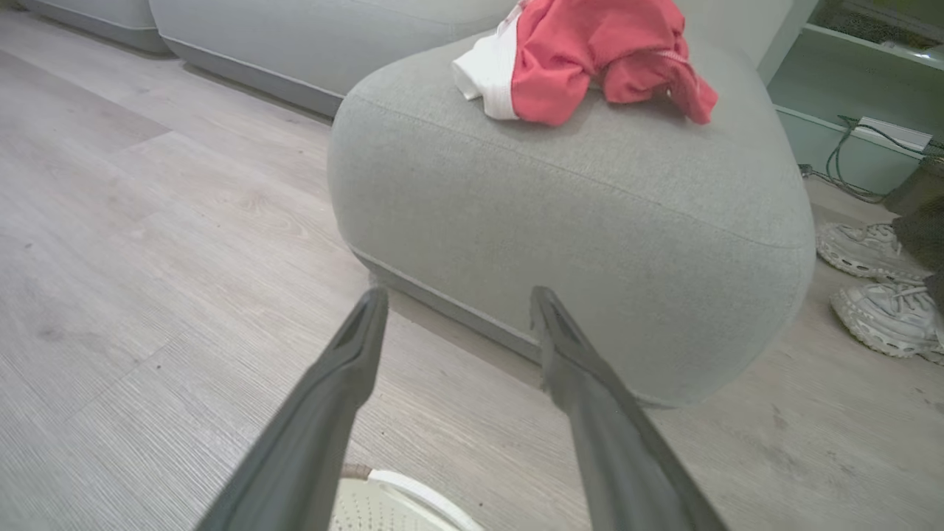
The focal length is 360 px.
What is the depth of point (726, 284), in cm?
33.3
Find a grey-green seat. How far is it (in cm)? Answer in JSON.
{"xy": [589, 206], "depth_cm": 35.6}
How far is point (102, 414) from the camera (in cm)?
45.3
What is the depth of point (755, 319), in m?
0.34
